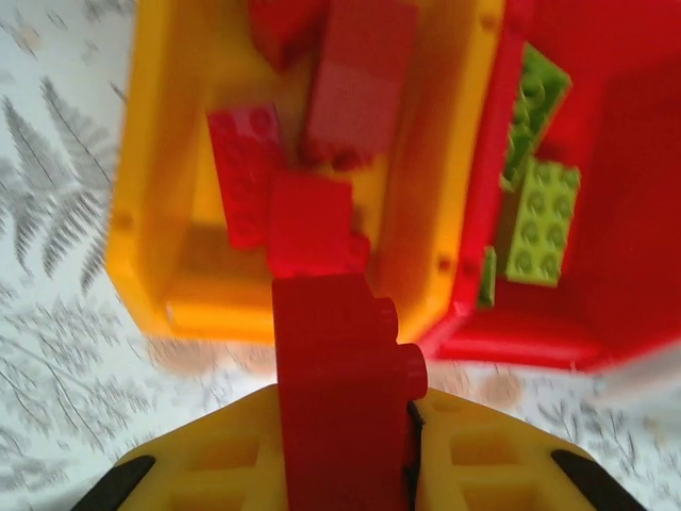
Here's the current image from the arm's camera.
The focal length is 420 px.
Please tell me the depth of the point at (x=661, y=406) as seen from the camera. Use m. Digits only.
0.282
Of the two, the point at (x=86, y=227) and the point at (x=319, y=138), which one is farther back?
point at (x=86, y=227)
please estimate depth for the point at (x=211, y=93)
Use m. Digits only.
0.202
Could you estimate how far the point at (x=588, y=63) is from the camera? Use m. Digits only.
0.217
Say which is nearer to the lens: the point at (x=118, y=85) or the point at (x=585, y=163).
point at (x=118, y=85)
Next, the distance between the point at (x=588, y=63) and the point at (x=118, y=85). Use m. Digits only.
0.239
